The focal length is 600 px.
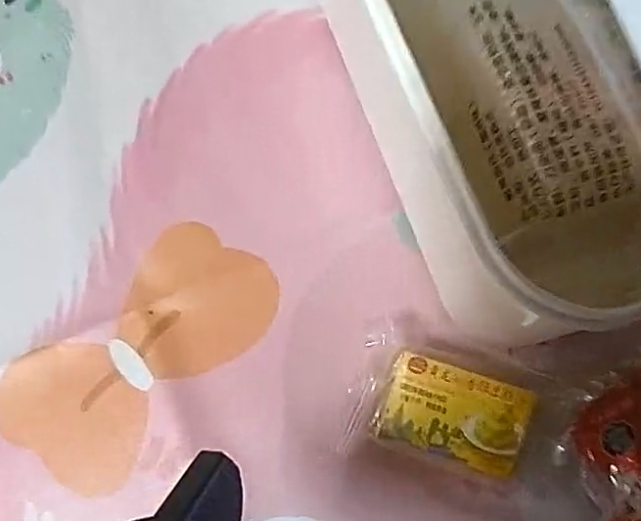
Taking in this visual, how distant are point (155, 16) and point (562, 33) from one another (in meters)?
0.16

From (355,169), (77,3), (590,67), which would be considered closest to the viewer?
(590,67)

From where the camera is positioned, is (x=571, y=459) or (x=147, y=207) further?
(x=147, y=207)

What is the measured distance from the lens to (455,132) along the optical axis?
0.545ft

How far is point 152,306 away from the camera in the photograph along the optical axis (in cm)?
19.8

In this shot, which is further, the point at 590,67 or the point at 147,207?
the point at 147,207

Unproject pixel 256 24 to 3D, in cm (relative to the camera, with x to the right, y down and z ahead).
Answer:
(-2.8, -9.4, 22.9)

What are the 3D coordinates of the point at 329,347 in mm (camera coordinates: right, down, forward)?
(3, 27, 190)

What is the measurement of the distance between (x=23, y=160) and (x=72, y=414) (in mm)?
101

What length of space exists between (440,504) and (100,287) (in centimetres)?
13.4

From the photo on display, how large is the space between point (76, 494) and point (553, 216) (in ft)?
0.57

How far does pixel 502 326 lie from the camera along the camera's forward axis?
15.0 centimetres

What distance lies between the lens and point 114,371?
192mm

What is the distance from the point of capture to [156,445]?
0.606 feet

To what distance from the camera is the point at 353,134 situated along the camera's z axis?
0.694 ft

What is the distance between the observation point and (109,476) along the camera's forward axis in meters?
0.18

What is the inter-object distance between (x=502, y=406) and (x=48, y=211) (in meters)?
0.17

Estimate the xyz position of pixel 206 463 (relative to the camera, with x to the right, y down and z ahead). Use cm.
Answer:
(-2.3, 3.8, 11.1)

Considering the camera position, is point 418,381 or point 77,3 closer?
point 418,381

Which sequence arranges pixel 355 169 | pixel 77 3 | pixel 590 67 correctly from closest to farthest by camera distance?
pixel 590 67 < pixel 355 169 < pixel 77 3

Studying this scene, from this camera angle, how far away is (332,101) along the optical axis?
21.6 centimetres

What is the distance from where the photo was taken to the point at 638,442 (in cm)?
14.5
